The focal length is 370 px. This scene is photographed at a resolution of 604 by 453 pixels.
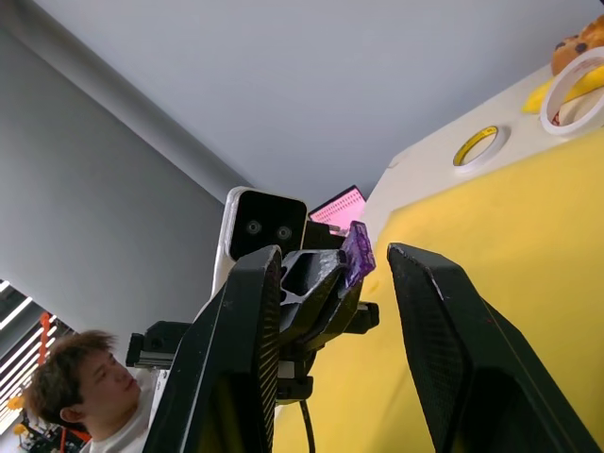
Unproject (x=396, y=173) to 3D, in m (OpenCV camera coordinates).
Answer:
(0.202, -0.107, 0.796)

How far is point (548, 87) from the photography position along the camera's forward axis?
1.577ft

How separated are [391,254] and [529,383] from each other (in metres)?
0.044

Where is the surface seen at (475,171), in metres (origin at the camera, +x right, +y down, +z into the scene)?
(0.247, -0.074, 0.529)

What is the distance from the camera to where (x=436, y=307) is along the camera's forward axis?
0.232 ft

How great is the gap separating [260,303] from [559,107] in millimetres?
518

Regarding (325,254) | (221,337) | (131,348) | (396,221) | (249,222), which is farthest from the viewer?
(396,221)

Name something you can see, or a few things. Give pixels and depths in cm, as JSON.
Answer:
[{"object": "person", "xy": [91, 391], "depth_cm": 88.1}]

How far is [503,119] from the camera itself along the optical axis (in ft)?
1.867

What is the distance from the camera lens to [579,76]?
43.3 centimetres

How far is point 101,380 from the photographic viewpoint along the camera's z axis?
0.891m

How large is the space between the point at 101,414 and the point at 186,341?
1041 mm

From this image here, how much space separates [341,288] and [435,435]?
41 millimetres

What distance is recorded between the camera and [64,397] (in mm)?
871

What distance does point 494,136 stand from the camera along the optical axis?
21.92 inches

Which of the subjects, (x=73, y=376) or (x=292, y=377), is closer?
(x=292, y=377)

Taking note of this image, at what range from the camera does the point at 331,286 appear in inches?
4.06

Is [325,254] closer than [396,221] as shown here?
Yes
